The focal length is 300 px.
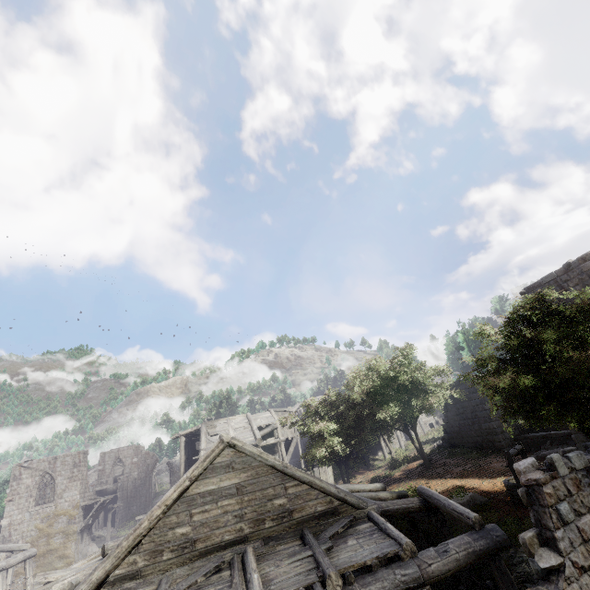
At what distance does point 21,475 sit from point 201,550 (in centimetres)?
3387

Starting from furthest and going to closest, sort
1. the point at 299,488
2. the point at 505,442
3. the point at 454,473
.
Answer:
the point at 505,442, the point at 454,473, the point at 299,488

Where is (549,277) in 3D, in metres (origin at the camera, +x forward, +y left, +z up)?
(17.03, -14.72, 0.98)

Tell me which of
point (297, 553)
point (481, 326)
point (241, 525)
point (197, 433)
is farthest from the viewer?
point (197, 433)

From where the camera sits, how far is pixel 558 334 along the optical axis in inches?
404

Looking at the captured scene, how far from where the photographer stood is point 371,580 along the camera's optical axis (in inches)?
290

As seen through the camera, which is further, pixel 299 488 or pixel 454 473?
pixel 454 473

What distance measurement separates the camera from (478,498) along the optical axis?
13531mm

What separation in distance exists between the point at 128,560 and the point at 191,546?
1687 millimetres

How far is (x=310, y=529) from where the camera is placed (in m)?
9.37

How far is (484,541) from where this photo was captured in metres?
8.20

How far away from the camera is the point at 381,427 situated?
2164 cm

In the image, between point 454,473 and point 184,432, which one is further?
point 184,432

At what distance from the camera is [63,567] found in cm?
2731

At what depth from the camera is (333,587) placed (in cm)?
711

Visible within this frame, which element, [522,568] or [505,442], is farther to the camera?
[505,442]

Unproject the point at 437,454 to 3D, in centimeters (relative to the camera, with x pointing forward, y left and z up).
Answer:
(2281, -1101, -1237)

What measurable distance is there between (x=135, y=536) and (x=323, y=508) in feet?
18.6

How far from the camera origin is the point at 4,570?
1856cm

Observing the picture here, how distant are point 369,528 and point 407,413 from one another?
493 inches

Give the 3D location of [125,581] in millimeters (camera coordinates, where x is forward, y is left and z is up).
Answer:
(8172, 4686, -7929)

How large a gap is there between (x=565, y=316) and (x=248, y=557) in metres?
12.6

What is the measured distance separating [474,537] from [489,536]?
0.45 metres
